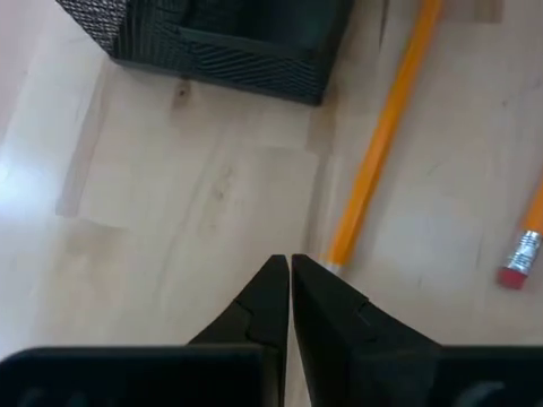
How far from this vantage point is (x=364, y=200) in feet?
0.463

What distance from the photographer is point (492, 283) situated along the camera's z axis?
129mm

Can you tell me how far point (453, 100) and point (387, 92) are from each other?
0.025 metres

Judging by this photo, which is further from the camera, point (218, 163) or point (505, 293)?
point (218, 163)

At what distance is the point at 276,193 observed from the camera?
5.88 inches

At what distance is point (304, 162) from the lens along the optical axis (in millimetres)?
150

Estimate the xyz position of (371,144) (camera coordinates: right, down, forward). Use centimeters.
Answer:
(3.9, -2.3, 14.6)

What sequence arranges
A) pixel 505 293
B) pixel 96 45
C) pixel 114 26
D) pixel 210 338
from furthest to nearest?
1. pixel 96 45
2. pixel 114 26
3. pixel 505 293
4. pixel 210 338

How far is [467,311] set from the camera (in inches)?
5.06

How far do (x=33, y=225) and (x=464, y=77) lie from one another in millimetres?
198

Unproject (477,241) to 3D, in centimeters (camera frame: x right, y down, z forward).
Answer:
(7.3, 1.4, 13.3)

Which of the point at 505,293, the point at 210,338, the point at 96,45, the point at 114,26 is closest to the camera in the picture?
the point at 210,338

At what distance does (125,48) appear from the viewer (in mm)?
162

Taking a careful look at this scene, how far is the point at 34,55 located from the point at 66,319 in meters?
0.139

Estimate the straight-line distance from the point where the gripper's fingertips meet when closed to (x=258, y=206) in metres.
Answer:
0.045

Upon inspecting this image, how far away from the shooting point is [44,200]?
16.8cm

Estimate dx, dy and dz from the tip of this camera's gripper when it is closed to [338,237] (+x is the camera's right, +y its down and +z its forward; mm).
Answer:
(20, -7, 30)

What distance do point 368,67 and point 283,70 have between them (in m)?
0.038

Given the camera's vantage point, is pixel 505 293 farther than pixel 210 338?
Yes

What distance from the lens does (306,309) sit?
0.273ft

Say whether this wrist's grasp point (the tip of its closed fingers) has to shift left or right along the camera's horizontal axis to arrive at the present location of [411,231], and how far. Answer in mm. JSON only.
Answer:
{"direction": "right", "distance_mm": 46}

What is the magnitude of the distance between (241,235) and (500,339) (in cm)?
9.8

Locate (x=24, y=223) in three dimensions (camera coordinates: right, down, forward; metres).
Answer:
(-0.118, 0.009, 0.167)

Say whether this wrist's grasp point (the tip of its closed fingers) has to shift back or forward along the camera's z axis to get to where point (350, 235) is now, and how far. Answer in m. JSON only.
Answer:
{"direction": "forward", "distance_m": 0.029}

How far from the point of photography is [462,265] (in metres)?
0.132

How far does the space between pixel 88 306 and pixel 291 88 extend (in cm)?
12.6

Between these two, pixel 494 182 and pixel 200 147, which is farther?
pixel 200 147
